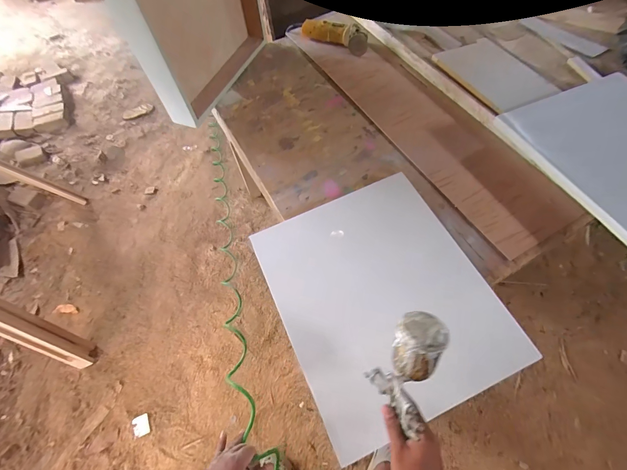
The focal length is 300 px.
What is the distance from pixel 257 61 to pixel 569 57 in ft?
3.64

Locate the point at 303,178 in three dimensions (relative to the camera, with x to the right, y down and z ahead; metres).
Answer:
(-0.028, -0.166, 0.881)

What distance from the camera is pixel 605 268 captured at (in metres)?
1.40

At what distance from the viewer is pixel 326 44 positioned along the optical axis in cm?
115.3

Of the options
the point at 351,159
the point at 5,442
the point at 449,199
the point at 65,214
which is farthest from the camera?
the point at 65,214

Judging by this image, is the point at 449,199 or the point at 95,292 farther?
the point at 95,292

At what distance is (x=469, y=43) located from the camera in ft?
3.49

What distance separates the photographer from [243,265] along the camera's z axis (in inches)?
61.76

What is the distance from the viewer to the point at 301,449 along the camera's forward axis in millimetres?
1197

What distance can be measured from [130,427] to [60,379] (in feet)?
1.34

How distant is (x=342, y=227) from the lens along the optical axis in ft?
2.53

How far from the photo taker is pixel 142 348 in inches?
54.93

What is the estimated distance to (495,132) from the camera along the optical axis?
886 millimetres

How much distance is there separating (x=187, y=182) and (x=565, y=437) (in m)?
2.23

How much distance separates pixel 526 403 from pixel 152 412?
1.56 m

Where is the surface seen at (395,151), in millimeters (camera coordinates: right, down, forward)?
(250, -255, 908)

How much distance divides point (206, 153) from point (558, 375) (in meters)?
2.18

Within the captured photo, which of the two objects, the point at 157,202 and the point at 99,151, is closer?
the point at 157,202

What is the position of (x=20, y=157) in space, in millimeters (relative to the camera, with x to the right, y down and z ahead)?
(-1840, -485, 1869)

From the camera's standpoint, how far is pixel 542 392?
1.23 m

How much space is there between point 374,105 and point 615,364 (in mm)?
1435

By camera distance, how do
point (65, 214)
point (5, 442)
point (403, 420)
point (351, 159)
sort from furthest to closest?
1. point (65, 214)
2. point (5, 442)
3. point (351, 159)
4. point (403, 420)

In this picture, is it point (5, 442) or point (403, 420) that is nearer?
point (403, 420)
